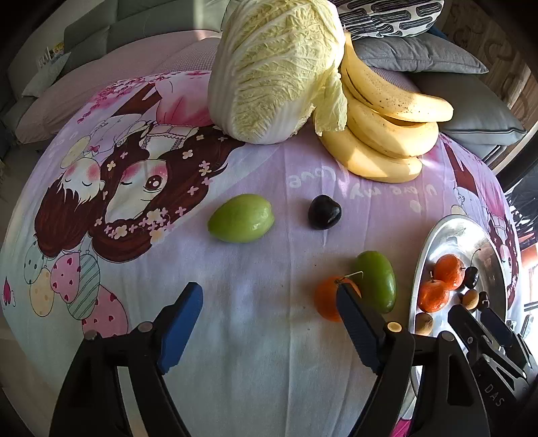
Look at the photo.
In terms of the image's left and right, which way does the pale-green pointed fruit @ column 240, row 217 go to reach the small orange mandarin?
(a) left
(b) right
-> (b) right
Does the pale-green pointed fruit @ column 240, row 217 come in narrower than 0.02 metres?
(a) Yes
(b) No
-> (b) No
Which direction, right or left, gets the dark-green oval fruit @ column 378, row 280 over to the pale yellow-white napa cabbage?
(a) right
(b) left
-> (b) left
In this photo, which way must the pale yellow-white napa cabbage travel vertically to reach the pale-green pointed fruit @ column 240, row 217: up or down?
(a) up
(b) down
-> (b) down
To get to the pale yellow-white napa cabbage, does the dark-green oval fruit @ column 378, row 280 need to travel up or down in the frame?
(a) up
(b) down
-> (a) up
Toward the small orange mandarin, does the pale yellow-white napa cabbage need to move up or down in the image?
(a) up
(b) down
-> (b) down
